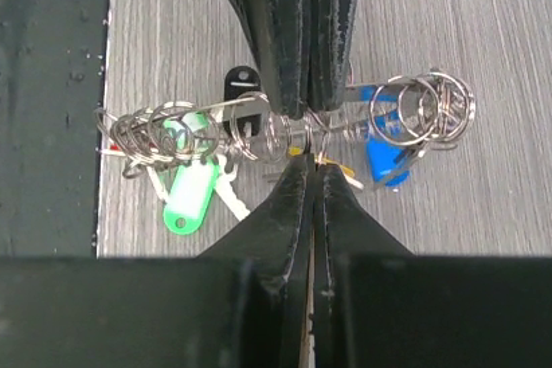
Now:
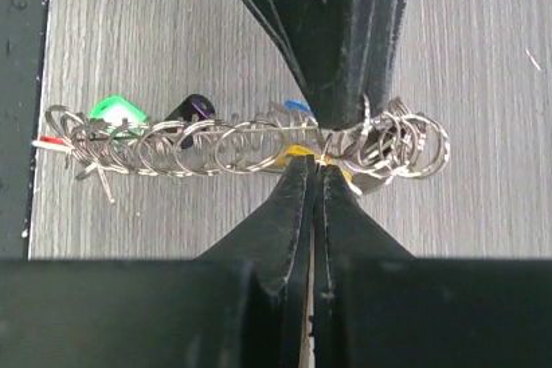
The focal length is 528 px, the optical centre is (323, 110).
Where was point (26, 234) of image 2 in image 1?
hidden
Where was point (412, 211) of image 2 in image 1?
hidden
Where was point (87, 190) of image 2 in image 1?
hidden
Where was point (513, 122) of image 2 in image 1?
out of view
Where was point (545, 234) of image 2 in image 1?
out of view
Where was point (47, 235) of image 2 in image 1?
hidden
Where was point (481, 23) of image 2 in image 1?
out of view
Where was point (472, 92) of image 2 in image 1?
out of view
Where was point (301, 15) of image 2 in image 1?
moved
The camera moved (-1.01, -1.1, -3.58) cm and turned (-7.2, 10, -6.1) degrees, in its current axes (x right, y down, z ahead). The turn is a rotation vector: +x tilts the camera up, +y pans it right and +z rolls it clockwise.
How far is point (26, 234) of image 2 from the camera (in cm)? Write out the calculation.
Match in image 1: hidden, so can't triangulate
Depth ≈ 29.2 cm
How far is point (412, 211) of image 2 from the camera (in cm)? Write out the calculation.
Match in image 1: hidden, so can't triangulate
Depth ≈ 38.7 cm
